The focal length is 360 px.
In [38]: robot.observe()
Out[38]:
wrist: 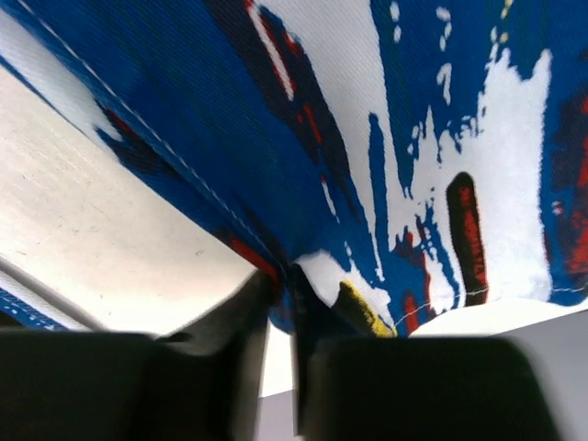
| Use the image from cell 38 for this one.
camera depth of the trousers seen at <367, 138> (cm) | 11.5 |
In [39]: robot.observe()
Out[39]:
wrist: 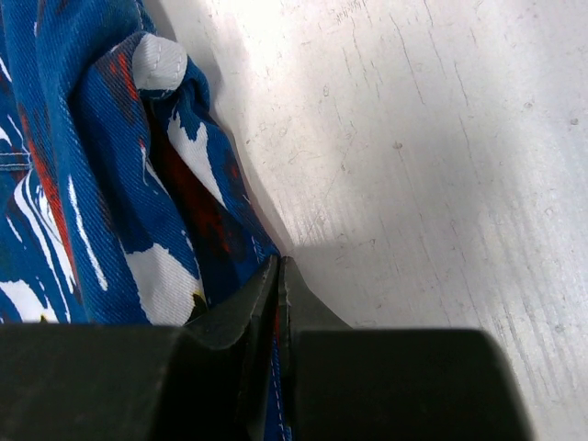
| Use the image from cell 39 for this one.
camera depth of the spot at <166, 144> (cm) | 14.4 |
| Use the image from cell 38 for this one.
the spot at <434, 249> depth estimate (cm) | 15.8 |
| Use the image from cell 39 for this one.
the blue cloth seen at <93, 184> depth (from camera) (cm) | 10.9 |
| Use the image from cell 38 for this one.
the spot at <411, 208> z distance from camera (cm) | 13.9 |
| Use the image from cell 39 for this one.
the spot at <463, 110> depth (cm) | 12.1 |
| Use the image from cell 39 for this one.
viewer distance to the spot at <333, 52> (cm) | 13.5 |
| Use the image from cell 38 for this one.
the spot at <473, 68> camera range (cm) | 10.2 |
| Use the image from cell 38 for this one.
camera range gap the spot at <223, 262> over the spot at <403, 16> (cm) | 6.6 |
